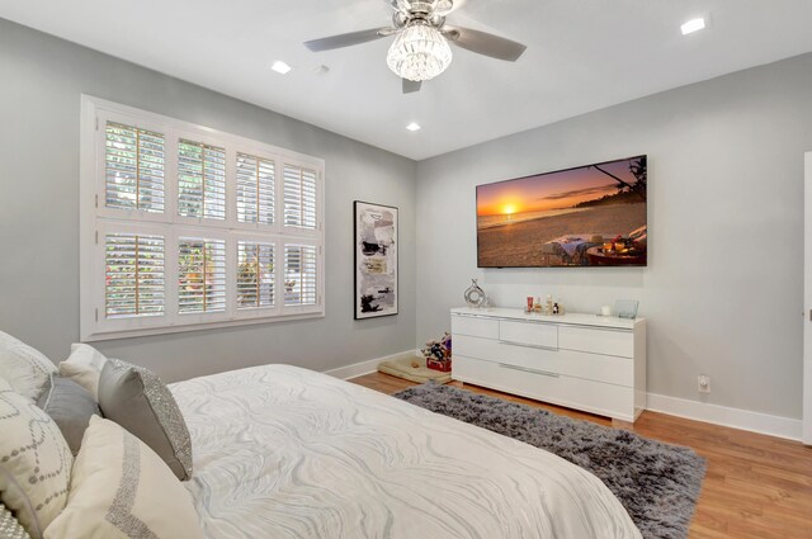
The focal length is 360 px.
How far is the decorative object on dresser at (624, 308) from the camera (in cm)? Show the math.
Edges: (613, 309), (638, 309)
Physical size: about 22.3 cm
Apparent size = 638 - 613 = 25 px
Depth = focal length * physical size / apparent size = 360 * 22.3 / 25 = 321.1 cm
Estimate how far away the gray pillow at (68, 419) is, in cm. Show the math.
Edges: (54, 374), (74, 456)
Physical size: about 22.5 cm
Apparent size = sqrt((74 - 54)^2 + (456 - 374)^2) = 84 px
Depth = focal length * physical size / apparent size = 360 * 22.5 / 84 = 96.4 cm
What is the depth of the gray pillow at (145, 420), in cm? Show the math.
Edges: (99, 376), (192, 452)
Physical size: about 35.5 cm
Apparent size = sqrt((192 - 99)^2 + (452 - 376)^2) = 120 px
Depth = focal length * physical size / apparent size = 360 * 35.5 / 120 = 106.5 cm
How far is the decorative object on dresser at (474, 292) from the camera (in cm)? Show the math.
Edges: (475, 278), (475, 307)
Physical size: about 33.9 cm
Apparent size = 307 - 278 = 29 px
Depth = focal length * physical size / apparent size = 360 * 33.9 / 29 = 420.8 cm
